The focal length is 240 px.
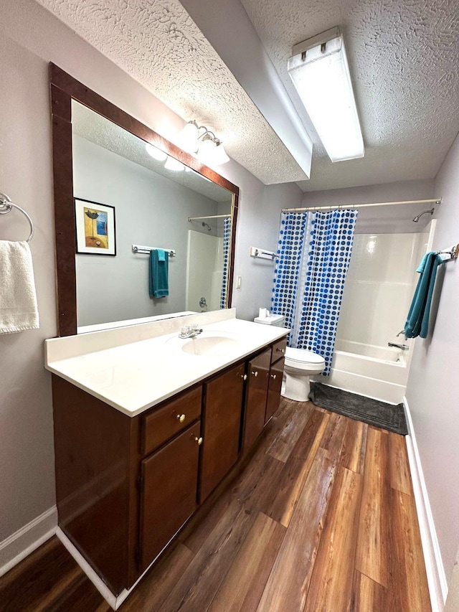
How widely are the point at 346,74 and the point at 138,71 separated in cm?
106

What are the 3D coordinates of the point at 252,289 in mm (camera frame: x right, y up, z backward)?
(238, 174, -2479)

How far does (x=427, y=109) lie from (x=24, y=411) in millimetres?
2763

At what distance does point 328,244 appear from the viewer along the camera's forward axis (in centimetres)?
260

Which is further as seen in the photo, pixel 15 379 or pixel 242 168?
pixel 242 168

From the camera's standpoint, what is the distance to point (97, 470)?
87 centimetres

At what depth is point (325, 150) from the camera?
81.6 inches

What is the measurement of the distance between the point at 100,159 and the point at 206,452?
1.48 m

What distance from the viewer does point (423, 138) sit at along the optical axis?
1842 millimetres

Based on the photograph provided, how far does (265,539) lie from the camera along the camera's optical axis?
115cm

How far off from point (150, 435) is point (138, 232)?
1067 millimetres

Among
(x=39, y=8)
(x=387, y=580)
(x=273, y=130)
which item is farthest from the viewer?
(x=273, y=130)

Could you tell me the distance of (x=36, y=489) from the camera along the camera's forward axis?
1049 mm

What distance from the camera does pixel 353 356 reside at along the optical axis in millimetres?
2623

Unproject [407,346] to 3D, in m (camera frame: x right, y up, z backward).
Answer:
(1.97, -0.45, -2.61)

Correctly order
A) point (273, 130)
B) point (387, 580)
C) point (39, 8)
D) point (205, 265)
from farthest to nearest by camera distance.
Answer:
point (205, 265), point (273, 130), point (387, 580), point (39, 8)

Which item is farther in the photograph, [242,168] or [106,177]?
[242,168]

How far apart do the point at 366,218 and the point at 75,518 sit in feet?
12.1

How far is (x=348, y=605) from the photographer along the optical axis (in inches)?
36.6

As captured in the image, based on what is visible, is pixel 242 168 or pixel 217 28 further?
pixel 242 168

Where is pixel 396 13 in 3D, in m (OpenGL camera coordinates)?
(0.70, 1.22, -0.98)

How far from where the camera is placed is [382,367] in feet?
8.14

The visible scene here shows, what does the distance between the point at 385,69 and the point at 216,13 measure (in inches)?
37.4
